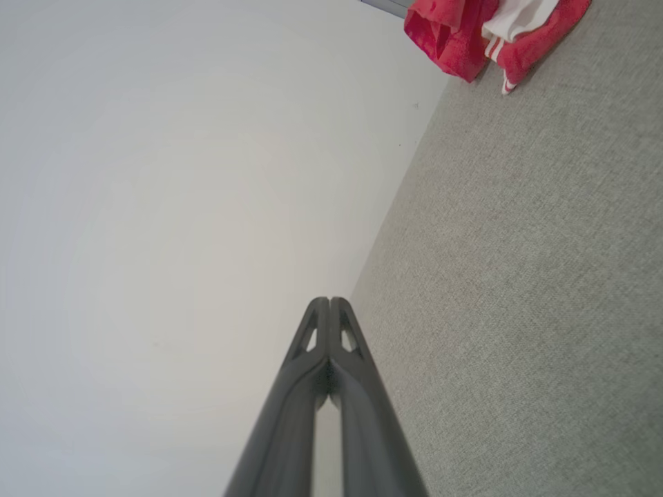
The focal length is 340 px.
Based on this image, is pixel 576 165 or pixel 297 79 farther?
pixel 297 79

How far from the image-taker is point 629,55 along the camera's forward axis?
0.150 metres

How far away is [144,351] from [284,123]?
0.543 m

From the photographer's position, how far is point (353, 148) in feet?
1.892

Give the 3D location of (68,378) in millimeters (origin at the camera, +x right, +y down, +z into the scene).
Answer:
(-561, 278, 701)

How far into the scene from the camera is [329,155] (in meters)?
0.577

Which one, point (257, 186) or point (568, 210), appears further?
point (257, 186)

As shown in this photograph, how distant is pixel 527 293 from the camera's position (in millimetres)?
175

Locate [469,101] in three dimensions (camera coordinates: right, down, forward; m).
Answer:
(0.110, -0.117, 0.273)

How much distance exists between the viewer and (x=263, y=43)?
1.588ft

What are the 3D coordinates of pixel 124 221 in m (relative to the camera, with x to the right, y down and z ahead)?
(-0.348, -0.045, 0.563)

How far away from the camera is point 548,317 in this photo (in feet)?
0.526

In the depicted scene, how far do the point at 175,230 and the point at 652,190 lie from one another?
608mm

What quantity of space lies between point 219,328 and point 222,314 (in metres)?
0.039

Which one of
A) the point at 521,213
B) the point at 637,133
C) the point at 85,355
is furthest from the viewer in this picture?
the point at 85,355

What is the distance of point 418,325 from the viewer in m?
0.262

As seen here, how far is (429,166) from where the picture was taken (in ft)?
1.025

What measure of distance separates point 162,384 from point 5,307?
13.12 inches

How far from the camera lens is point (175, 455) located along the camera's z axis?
0.877 meters

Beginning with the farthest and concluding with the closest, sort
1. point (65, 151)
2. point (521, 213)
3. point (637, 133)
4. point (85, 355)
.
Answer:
1. point (85, 355)
2. point (65, 151)
3. point (521, 213)
4. point (637, 133)

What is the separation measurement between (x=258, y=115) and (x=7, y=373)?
2.435ft

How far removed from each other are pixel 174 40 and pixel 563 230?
0.504 m

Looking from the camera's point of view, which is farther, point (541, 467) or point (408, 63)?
point (408, 63)
